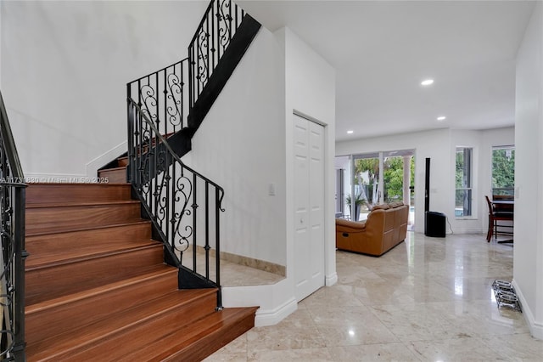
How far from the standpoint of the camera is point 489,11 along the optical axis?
2.29 metres

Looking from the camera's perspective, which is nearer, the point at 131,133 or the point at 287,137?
the point at 287,137

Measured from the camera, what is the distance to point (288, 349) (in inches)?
78.9

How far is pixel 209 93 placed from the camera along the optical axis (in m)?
3.32

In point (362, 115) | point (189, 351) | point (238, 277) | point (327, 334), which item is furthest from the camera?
point (362, 115)

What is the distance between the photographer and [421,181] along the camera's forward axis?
275 inches

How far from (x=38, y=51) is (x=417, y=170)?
7905 millimetres

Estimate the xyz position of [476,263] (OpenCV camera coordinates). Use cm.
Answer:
(324, 129, 422)

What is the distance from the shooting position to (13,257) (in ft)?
4.28

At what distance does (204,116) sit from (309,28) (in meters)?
1.65

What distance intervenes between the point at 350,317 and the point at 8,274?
8.24 ft

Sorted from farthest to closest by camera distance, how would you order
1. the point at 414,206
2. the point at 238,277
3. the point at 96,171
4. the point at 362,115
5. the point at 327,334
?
the point at 414,206
the point at 362,115
the point at 96,171
the point at 238,277
the point at 327,334

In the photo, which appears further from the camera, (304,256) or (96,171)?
(96,171)

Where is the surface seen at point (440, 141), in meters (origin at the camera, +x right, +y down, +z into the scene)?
(4.29, -1.00, 6.77)

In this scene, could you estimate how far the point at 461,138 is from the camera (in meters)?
6.81

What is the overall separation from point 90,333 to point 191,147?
2.50 metres

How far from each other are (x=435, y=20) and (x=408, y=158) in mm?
5655

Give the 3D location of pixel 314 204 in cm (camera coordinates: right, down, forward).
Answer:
(48, 26, 300)

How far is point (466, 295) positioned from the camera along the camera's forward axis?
298 cm

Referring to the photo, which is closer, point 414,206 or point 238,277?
point 238,277

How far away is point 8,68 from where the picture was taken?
10.7 feet

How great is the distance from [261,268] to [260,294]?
0.43 m

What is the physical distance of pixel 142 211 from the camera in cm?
263
